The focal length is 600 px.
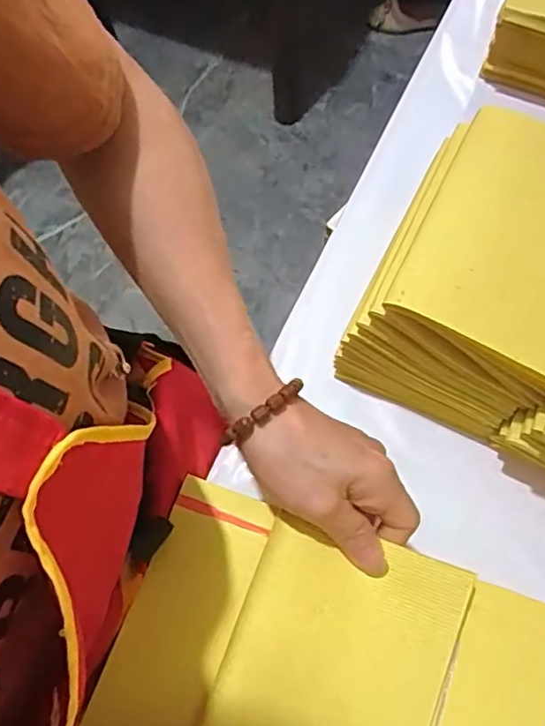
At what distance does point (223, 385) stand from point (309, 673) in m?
0.153

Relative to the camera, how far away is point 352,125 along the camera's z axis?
1.716 metres

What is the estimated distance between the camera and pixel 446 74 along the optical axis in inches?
21.27

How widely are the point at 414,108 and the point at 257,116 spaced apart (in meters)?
1.312

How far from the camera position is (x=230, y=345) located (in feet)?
0.990

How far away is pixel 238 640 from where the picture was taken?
307mm

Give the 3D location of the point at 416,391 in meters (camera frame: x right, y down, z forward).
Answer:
(0.098, 0.019, 0.404)

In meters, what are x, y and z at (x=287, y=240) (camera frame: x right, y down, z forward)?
(0.042, -0.320, 1.599)

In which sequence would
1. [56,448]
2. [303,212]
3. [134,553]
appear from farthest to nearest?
[303,212] > [134,553] > [56,448]

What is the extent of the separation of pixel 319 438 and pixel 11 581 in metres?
0.157

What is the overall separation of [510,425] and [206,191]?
23.5 cm

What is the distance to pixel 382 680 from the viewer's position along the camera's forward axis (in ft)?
0.973

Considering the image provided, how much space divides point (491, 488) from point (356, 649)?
0.192 metres

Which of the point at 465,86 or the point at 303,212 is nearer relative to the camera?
the point at 465,86

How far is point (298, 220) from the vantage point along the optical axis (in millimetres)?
1612

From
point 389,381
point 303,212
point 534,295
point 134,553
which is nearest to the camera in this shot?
point 134,553

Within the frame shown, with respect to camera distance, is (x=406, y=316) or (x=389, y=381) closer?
(x=406, y=316)

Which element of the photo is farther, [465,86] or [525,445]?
[465,86]

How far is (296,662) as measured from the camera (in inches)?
11.91

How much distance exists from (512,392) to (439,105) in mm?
306

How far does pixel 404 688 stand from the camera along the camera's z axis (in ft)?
0.963

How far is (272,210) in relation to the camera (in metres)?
1.613

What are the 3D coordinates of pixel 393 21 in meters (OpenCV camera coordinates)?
(0.362, -1.010, 1.824)
